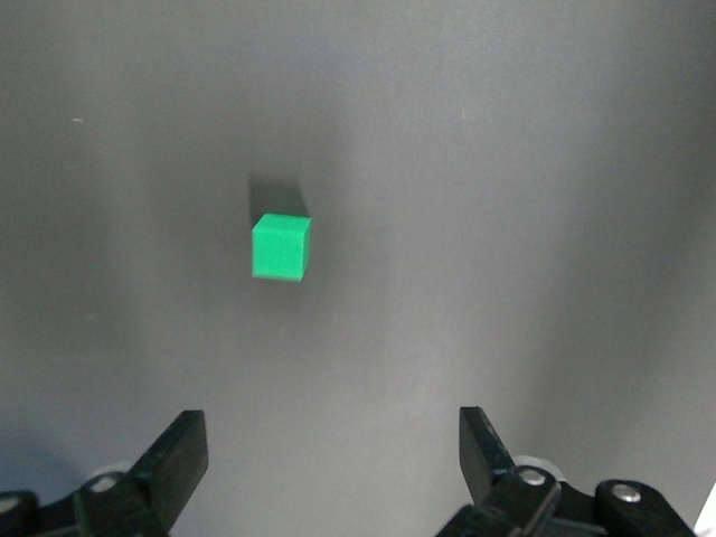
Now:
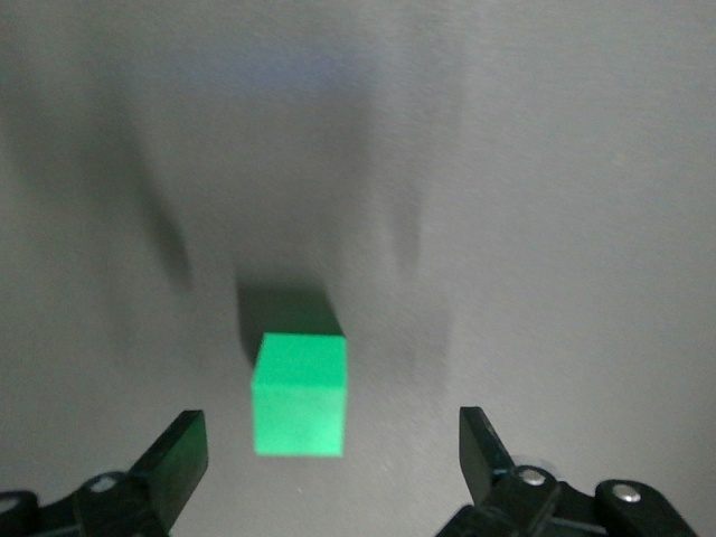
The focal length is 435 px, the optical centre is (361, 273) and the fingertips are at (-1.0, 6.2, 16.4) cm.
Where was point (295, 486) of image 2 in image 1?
[278, 324]
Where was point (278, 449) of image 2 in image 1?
[265, 273]
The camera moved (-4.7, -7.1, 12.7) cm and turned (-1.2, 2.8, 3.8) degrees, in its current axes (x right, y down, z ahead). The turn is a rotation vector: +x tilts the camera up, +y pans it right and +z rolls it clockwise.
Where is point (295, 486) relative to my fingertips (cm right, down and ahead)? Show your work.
Match in image 1: (278, 324)
Lens distortion: small
With the camera's turn undone = (278, 324) rotated by (1.2, -2.8, -3.8) degrees = (259, 321)
Disparity in y = 321 − 486 = -165 px
Pixels from centre = 321 − 273 = 48 px
Depth = (focal length × move down − pixels from centre × move ahead) ÷ disparity = (435 × (-7.1) − 48 × 12.7) ÷ (-165) = (-3088.5 − 609.6) ÷ (-165) = -3698.1 ÷ (-165) = 22.4 cm
Right of the camera = (x − centre x) × depth ÷ focal length = (295 − 361) × 22.4 ÷ 435 = -3.4 cm
Down from the camera = (y − centre y) × depth ÷ focal length = (486 − 273) × 22.4 ÷ 435 = 11.0 cm
From the fingertips = (right, down, depth) − fingertips = (-3.4, 11.0, 22.4) − (-1.0, 6.2, 16.4) = (-2.4, 4.8, 6.0) cm
If I closed now, would that point be between the fingertips? no
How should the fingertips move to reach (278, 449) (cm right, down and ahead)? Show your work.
Match in image 1: (265, 273)
Lens distortion: small
With the camera's turn undone = (265, 273) rotated by (1.2, -2.8, -3.8) degrees = (242, 271)
Disparity in y = 271 − 449 = -178 px
Pixels from centre = 271 − 273 = -2 px
Depth = (focal length × move down − pixels from centre × move ahead) ÷ disparity = (435 × (-7.1) − (-2) × 12.7) ÷ (-178) = (-3088.5 − (-25.4)) ÷ (-178) = -3063.1 ÷ (-178) = 17.2 cm
Right of the camera = (x − centre x) × depth ÷ focal length = (278 − 361) × 17.2 ÷ 435 = -3.3 cm
Down from the camera = (y − centre y) × depth ÷ focal length = (449 − 273) × 17.2 ÷ 435 = 7.0 cm
From the fingertips = (right, down, depth) − fingertips = (-3.3, 7.0, 17.2) − (-1.0, 6.2, 16.4) = (-2.3, 0.8, 0.8) cm
If I closed now, would that point be between the fingertips? maybe
